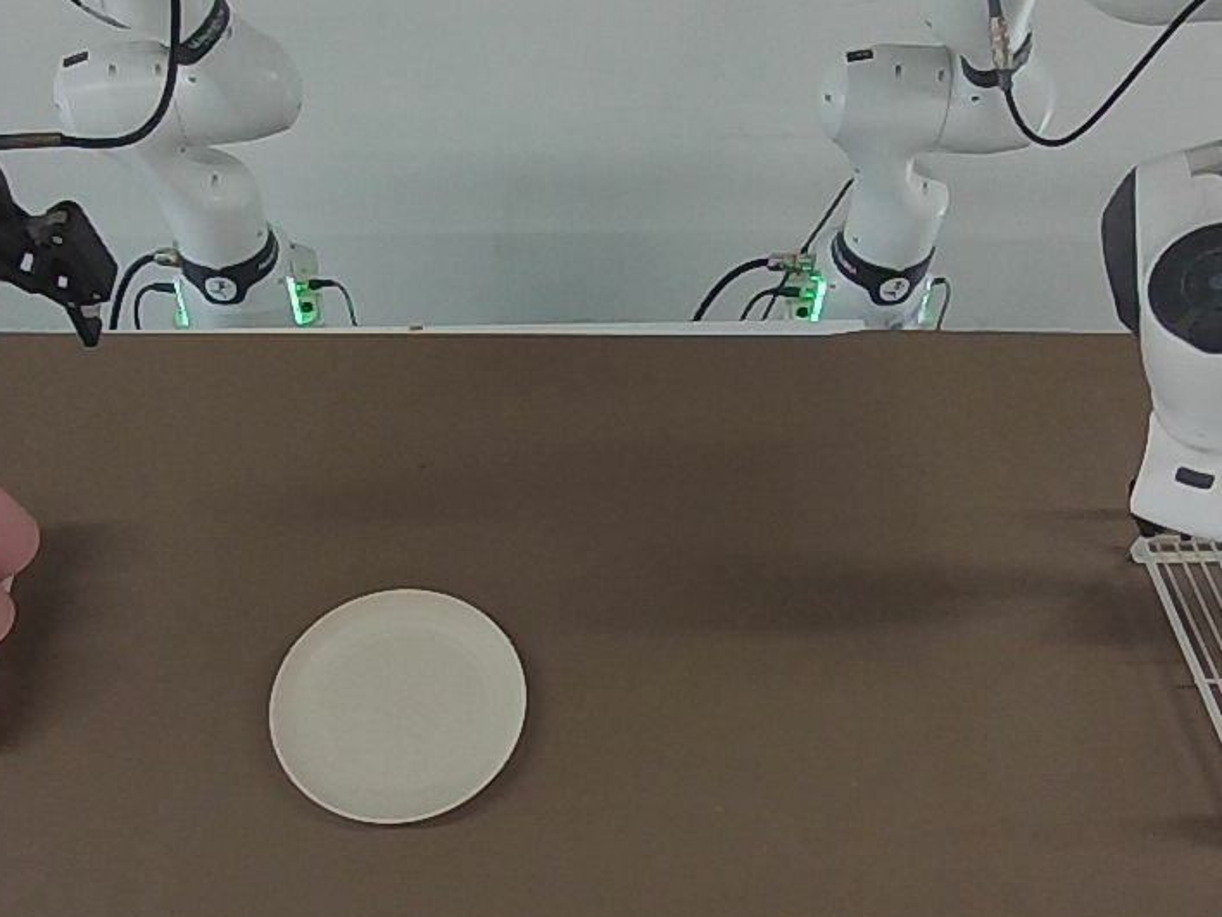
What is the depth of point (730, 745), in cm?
94.8
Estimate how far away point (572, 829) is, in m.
0.900
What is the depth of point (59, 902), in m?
0.858
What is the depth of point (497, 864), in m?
0.882
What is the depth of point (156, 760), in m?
0.929
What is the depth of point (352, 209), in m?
1.852
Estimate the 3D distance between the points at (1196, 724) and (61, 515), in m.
1.109
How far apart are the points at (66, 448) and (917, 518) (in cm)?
90.1
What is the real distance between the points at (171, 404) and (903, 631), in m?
0.810
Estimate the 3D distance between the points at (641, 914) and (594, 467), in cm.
47.1
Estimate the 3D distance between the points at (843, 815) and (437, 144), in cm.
130.6
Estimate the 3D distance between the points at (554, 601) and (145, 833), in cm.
41.5
